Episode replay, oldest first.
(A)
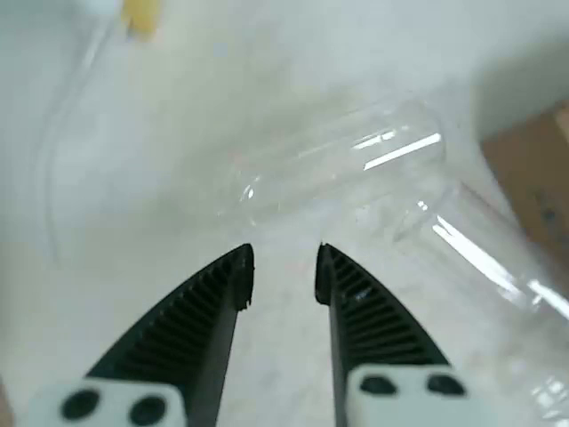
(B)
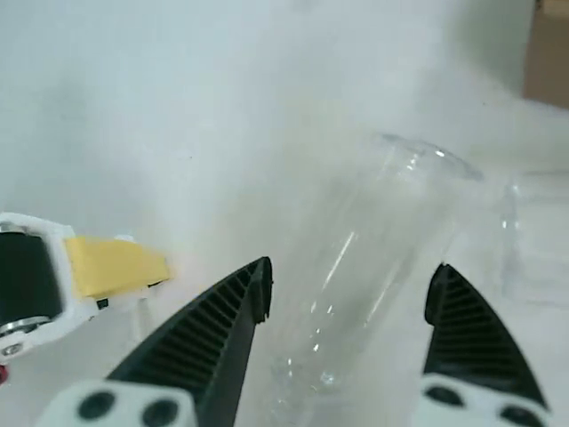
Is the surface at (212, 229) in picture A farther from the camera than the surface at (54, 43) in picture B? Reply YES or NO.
NO.

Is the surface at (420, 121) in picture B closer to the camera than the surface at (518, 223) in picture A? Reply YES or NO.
YES.

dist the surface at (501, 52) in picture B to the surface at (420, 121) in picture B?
5cm.

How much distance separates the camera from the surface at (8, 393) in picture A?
18cm.

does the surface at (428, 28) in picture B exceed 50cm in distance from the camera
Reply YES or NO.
NO.

